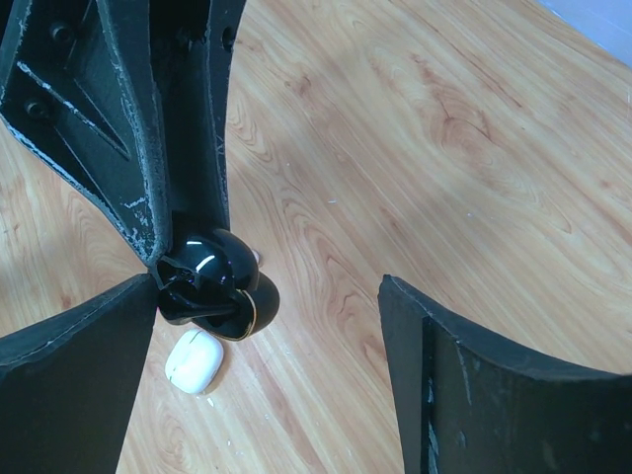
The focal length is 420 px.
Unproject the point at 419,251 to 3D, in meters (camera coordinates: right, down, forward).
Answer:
(0.092, 0.013, 0.392)

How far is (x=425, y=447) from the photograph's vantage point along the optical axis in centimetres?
10.1

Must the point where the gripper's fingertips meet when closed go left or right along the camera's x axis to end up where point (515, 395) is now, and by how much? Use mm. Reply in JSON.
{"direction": "right", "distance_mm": 46}

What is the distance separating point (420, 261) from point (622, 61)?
26.9 centimetres

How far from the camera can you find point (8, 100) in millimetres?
136

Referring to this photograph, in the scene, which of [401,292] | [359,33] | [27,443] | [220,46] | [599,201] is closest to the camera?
[27,443]

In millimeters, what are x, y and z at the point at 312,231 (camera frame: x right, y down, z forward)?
(-4, -5, 415)

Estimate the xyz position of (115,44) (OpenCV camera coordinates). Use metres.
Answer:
(-0.058, -0.056, 0.117)

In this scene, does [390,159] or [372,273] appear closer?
[372,273]

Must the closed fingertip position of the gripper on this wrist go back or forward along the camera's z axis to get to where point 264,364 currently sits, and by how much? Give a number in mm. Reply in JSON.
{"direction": "forward", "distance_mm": 233}

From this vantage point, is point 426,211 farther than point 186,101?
Yes

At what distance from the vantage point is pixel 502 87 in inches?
16.96

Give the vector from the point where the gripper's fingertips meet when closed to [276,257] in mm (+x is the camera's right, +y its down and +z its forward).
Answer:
(-20, 3, 265)

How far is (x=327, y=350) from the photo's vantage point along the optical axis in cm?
37.7

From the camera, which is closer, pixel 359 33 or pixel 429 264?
pixel 429 264

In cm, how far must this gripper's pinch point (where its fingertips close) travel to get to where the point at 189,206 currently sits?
4.3

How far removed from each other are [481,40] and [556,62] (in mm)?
74

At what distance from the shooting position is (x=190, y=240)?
13.6cm

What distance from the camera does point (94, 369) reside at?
0.10m

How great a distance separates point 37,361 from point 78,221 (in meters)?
0.45

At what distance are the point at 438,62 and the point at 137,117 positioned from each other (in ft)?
1.32

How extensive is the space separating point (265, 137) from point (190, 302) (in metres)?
0.34

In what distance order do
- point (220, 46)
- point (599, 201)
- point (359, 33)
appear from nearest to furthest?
point (220, 46)
point (599, 201)
point (359, 33)

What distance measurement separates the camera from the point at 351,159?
43.4cm

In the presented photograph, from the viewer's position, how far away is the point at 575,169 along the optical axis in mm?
393

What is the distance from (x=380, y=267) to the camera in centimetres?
39.3

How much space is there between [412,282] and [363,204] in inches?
3.44
